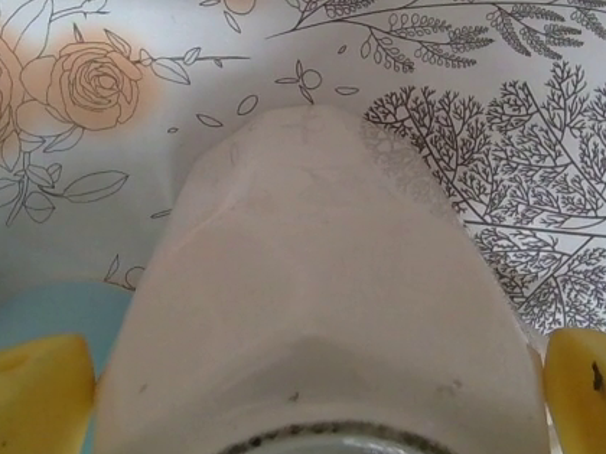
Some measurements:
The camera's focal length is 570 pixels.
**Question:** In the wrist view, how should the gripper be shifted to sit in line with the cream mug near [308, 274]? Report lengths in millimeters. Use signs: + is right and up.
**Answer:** (-2, 24)

